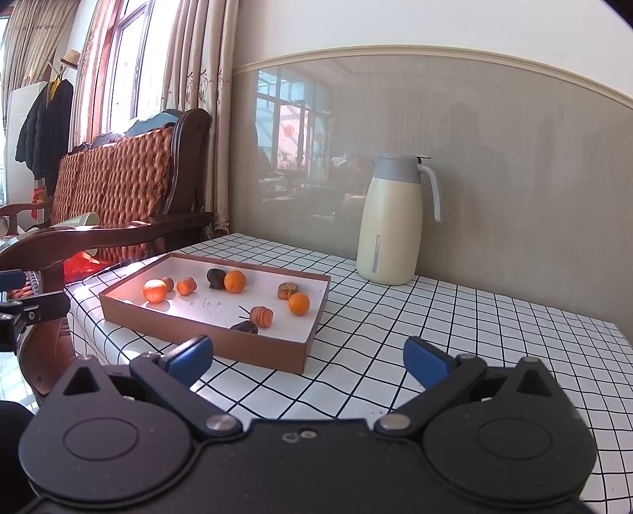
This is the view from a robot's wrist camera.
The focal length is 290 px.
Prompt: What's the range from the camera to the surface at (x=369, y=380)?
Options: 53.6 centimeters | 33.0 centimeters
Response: 33.0 centimeters

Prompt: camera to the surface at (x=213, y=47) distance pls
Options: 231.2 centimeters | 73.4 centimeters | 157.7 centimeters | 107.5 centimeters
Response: 73.4 centimeters

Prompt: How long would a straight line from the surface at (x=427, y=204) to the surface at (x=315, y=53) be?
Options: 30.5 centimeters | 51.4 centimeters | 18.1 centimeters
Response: 51.4 centimeters

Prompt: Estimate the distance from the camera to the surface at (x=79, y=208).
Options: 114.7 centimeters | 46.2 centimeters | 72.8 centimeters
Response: 114.7 centimeters

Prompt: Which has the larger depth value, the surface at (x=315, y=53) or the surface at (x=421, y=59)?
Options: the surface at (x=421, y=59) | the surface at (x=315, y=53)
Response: the surface at (x=315, y=53)

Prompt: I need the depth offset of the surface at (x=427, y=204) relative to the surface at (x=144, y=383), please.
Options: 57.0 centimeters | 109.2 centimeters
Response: 57.0 centimeters

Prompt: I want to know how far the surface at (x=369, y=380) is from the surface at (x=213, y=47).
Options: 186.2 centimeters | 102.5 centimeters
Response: 102.5 centimeters

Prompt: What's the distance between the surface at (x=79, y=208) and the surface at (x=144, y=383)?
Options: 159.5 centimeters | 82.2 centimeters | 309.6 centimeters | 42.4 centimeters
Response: 159.5 centimeters

